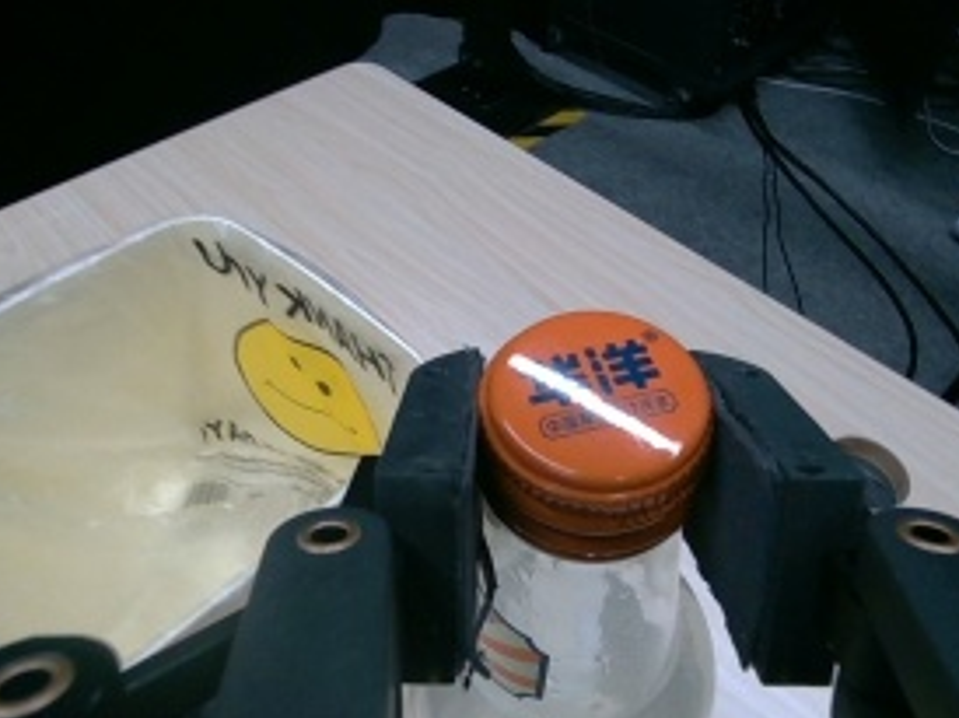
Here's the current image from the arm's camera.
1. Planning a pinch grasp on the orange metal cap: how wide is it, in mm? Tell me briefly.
Roughly 25 mm.
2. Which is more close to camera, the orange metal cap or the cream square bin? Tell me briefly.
Closer: the orange metal cap
